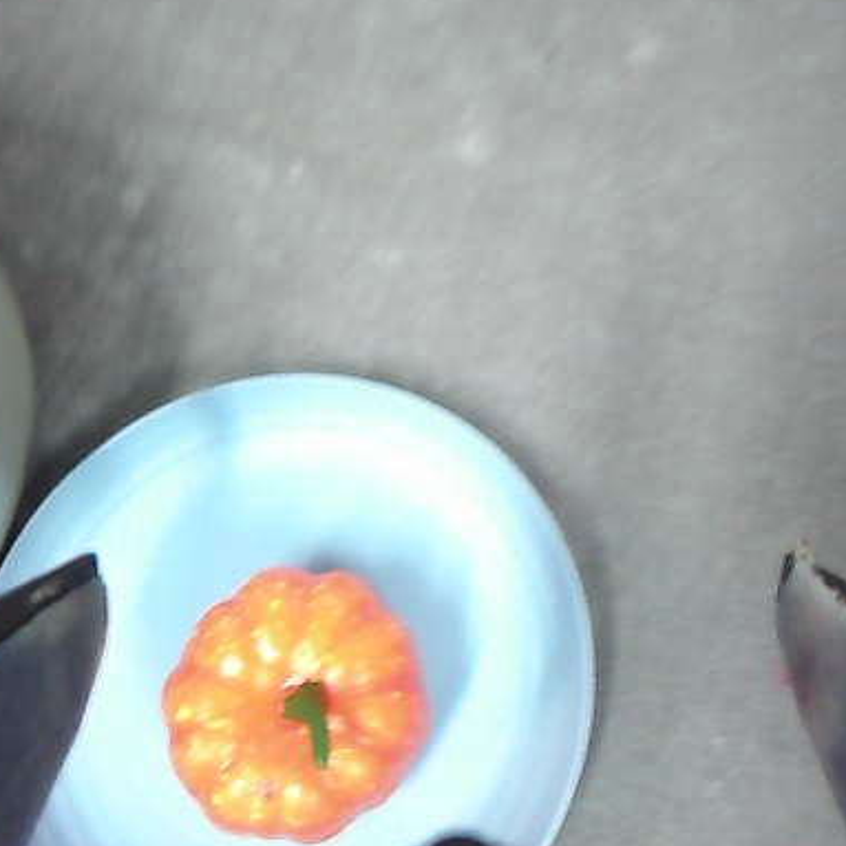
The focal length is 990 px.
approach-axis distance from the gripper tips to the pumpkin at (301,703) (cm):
11
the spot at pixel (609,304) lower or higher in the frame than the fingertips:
higher
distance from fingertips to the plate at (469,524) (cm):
22
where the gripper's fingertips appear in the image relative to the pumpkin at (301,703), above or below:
above
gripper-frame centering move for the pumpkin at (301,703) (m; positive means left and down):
[0.04, 0.11]
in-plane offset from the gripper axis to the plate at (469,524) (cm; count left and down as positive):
[-1, 10]
